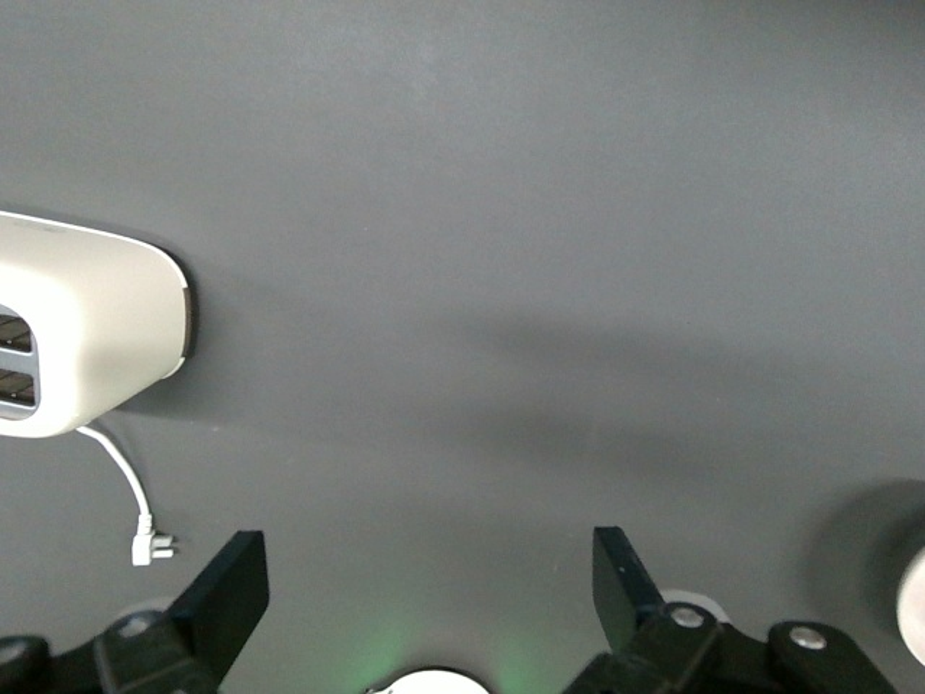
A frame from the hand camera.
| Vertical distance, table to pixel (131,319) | 0.091 meters |
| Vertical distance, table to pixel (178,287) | 0.018 meters |
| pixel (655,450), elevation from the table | 0.000 meters |
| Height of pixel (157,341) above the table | 0.063 meters |
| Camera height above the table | 0.511 meters |
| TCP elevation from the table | 0.375 meters |
